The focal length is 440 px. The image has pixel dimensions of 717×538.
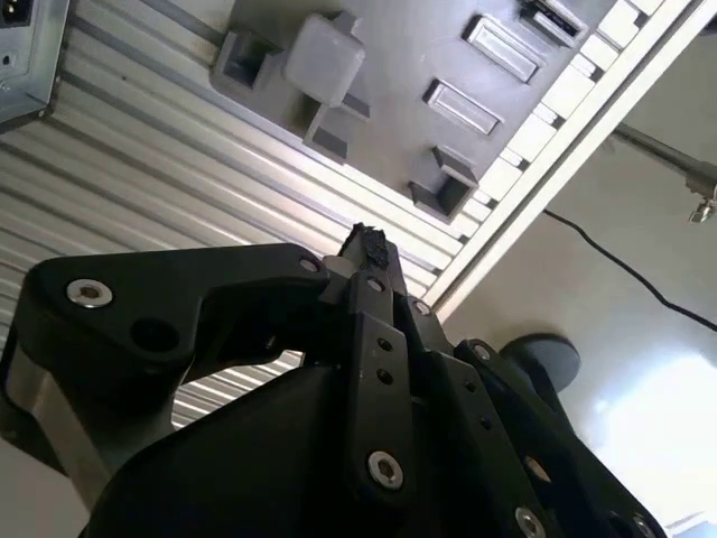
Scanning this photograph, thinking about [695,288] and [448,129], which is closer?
[448,129]

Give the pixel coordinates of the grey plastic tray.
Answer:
(392, 45)

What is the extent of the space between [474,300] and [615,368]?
63.4 cm

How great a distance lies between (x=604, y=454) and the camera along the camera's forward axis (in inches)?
72.91

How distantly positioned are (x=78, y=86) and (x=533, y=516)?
38.8cm

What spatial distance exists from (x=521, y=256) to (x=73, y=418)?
1.363 m

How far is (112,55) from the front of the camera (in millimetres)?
314

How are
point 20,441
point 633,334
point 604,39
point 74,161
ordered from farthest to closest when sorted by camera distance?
point 633,334
point 74,161
point 604,39
point 20,441

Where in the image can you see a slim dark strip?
(551, 16)

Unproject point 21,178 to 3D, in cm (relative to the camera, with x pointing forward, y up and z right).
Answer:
(36.3, 7.4, -27.8)

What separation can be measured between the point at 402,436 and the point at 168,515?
35mm

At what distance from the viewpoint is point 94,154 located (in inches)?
13.85

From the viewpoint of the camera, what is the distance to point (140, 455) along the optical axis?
5.6cm

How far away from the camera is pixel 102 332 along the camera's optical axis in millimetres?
63

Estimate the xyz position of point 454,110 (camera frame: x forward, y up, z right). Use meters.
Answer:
(0.319, 0.114, 0.070)

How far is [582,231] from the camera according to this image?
1264mm

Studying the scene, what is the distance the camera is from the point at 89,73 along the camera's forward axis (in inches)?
12.59

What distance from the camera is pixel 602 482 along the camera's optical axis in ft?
0.274
